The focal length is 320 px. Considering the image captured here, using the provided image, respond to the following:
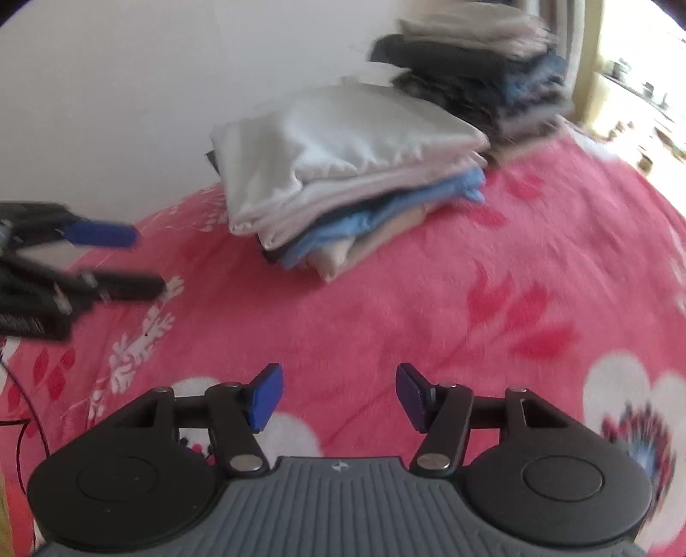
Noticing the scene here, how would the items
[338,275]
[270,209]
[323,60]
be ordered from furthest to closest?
[323,60]
[338,275]
[270,209]

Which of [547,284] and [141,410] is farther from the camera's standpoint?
[547,284]

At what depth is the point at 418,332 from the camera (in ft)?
0.856

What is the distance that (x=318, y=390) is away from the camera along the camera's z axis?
0.241 meters

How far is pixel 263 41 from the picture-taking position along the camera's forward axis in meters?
0.788

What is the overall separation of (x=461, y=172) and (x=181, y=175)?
105.7cm

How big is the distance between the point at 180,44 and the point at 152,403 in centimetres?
109.0

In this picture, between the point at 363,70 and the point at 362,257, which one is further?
the point at 363,70

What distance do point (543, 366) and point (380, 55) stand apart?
1.580ft

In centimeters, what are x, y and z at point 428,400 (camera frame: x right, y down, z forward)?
(2.7, 3.2, 9.0)

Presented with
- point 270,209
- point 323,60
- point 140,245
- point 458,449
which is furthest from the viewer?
point 323,60

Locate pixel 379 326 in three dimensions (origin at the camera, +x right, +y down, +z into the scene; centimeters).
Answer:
(3.3, 2.6, 26.7)

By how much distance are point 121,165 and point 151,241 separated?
31.83 inches

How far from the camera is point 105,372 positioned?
10.50 inches

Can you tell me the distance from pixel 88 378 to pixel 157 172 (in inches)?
37.52

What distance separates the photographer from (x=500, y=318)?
0.853 ft

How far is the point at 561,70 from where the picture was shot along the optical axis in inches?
12.68

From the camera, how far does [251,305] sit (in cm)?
29.1

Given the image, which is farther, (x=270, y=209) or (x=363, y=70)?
(x=363, y=70)

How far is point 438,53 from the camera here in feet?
1.068

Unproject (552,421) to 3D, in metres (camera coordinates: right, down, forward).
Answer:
(0.056, 0.034, 0.067)

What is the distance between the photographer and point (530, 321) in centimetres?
25.4

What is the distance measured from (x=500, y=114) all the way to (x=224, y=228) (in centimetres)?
36.7
